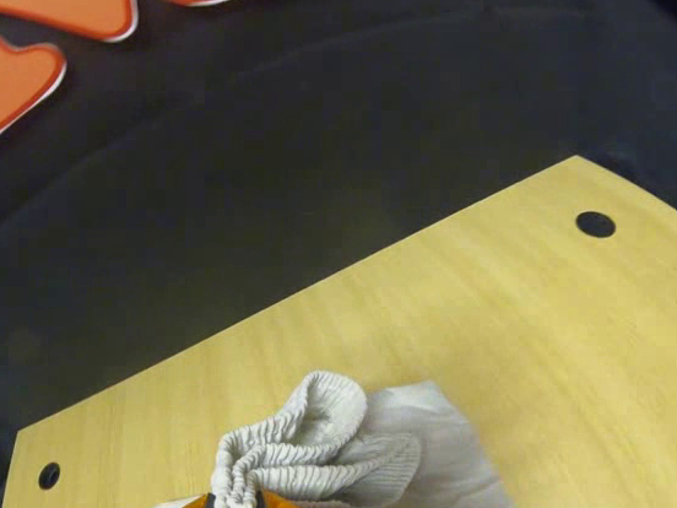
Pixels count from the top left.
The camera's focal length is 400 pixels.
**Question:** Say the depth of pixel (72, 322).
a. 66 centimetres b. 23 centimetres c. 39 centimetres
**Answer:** c

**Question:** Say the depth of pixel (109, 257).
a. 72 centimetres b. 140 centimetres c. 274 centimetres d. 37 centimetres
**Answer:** d

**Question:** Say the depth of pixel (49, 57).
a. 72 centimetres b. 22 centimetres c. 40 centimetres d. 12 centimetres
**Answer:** b

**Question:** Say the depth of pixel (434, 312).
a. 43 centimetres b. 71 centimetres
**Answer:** a

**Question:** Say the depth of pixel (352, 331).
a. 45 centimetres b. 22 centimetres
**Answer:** a

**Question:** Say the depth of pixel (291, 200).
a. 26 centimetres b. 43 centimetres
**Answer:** b

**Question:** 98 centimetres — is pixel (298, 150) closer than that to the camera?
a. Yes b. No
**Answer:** a

